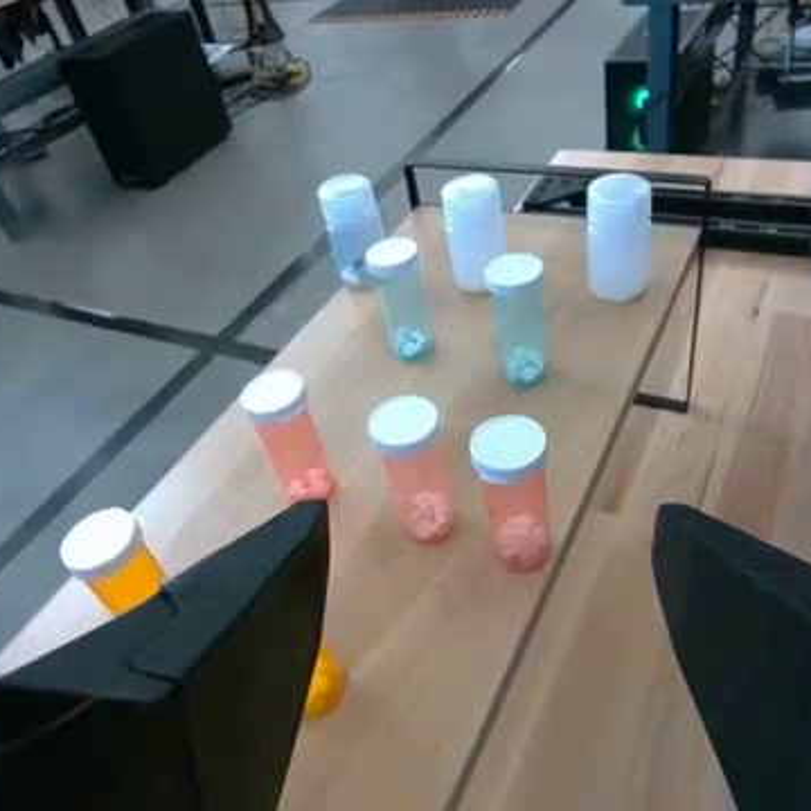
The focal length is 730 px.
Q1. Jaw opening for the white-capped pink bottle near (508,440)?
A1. around 21 mm

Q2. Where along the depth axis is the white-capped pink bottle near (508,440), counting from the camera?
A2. around 250 mm

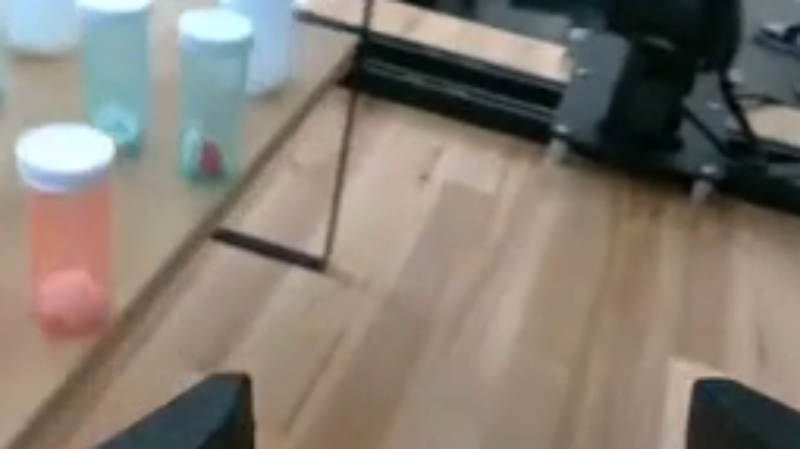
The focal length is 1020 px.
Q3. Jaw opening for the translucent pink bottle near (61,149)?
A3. around 22 mm

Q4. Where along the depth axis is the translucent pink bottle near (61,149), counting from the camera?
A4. around 282 mm

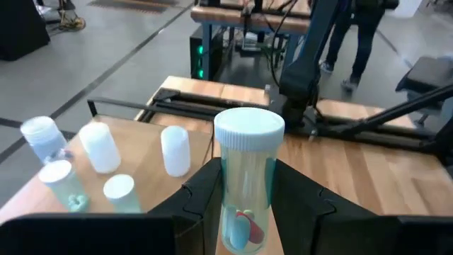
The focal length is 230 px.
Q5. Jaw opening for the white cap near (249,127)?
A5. around 27 mm

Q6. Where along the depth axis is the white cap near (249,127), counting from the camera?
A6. around 86 mm

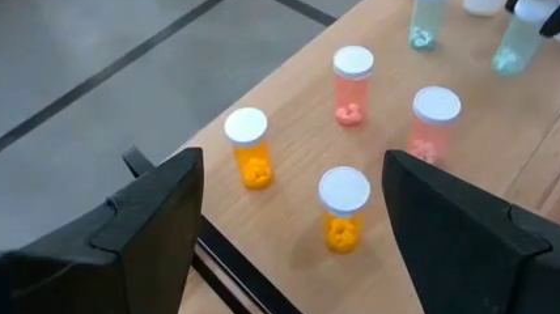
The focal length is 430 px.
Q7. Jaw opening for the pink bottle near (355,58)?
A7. around 24 mm

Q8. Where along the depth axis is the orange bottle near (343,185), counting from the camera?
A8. around 225 mm

